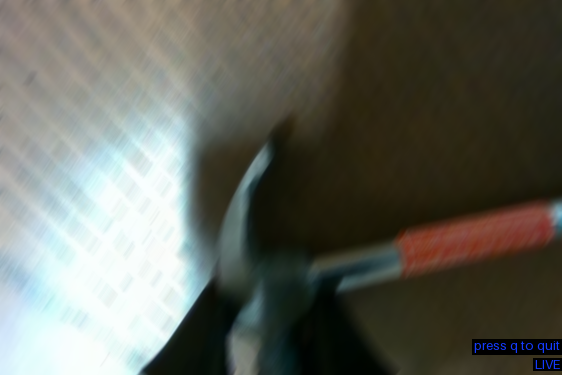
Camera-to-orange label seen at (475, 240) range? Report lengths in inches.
Close to 3.3 inches.

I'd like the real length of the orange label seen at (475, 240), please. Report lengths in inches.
Somewhere around 1.5 inches.

